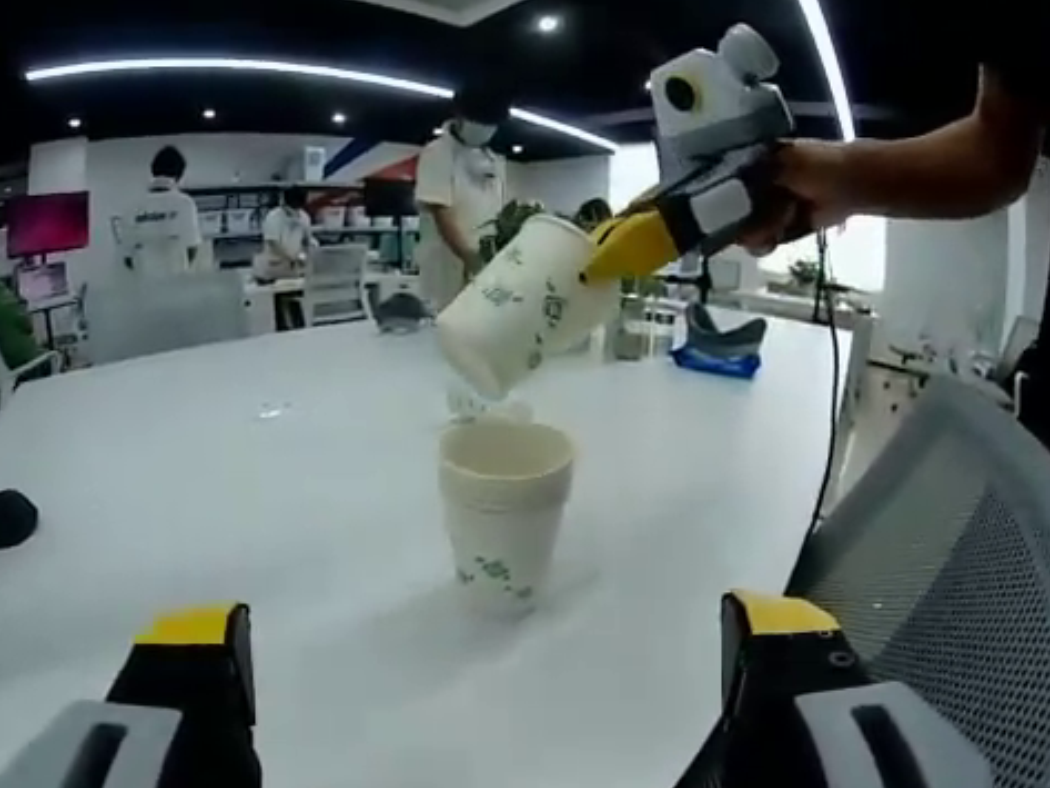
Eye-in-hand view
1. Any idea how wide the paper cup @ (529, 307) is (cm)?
5.6 cm, roughly.
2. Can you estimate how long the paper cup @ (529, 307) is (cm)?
About 9.2 cm, I think.
